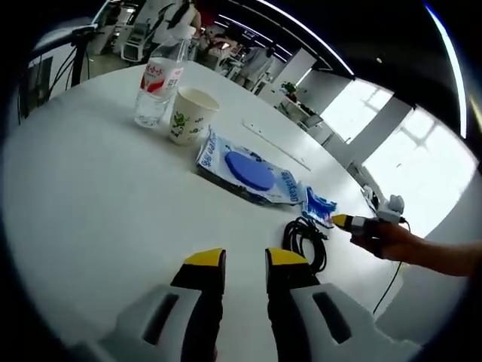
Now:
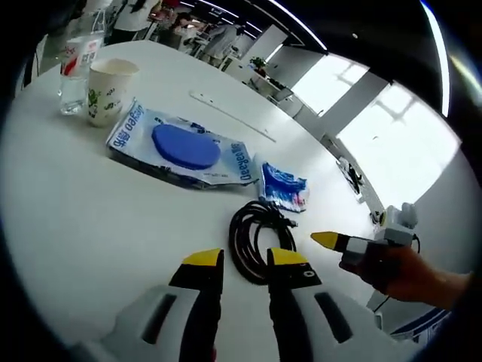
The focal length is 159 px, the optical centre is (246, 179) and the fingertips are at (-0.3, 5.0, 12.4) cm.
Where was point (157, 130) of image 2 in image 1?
[230, 156]
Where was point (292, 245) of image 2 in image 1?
[324, 257]
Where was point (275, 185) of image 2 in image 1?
[314, 205]
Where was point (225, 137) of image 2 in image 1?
[276, 166]
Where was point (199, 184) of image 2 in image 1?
[263, 201]
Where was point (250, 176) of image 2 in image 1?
[297, 199]
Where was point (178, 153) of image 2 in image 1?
[247, 176]
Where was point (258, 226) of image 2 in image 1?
[301, 237]
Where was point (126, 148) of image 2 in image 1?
[212, 168]
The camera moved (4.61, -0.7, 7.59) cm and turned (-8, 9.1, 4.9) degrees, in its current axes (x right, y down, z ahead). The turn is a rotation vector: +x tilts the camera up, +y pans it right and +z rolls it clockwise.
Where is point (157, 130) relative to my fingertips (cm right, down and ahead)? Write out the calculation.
Match in image 1: (230, 156)
Lens distortion: too large to triangulate
Depth by eye ~ 18.8 cm
Right of the camera ~ -12.3 cm
Down from the camera ~ -6.7 cm
From the fingertips = (right, down, depth) - fingertips = (-12.3, -6.7, 18.8) - (-0.3, 5.0, 12.4) = (-12.0, -11.7, 6.4) cm
Is that point where the fingertips would close? no
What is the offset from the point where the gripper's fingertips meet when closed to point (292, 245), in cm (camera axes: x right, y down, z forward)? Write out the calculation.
Match in image 1: (324, 257)
Lens distortion: too large to triangulate
Depth by eye ~ 21.3 cm
Right of the camera ~ 6.8 cm
Down from the camera ~ 9.7 cm
From the fingertips = (right, down, depth) - fingertips = (6.8, 9.7, 21.3) - (-0.3, 5.0, 12.4) = (7.1, 4.7, 8.9) cm
Is that point where the fingertips would close? no
